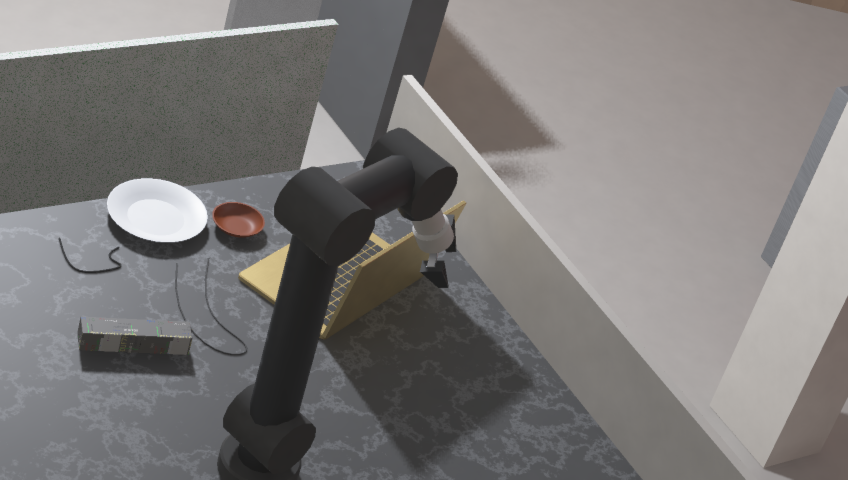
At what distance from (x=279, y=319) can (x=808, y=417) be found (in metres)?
2.320

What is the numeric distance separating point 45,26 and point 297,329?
3.013 m

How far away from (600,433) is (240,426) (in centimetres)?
71.4

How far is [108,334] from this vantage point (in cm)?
342.9

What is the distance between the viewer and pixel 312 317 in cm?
307.1

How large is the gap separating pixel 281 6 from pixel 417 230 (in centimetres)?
198.2

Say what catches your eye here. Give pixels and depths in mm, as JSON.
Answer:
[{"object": "plate", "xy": [157, 210], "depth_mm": 3781}, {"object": "bowl", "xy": [238, 219], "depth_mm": 3821}]

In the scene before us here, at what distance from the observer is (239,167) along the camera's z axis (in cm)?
433.9

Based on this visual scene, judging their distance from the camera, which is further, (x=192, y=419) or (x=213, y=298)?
(x=213, y=298)

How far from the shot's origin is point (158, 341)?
3462mm

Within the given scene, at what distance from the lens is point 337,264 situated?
2990mm

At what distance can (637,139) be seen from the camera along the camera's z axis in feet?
20.238

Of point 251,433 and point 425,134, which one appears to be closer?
point 251,433

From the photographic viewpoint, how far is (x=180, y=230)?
3750mm

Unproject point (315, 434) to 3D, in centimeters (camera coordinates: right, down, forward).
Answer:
(-17.5, 31.3, 326.7)

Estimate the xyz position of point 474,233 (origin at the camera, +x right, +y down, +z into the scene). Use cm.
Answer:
(9.6, -1.2, 386.6)

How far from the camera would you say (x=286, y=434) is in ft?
10.481
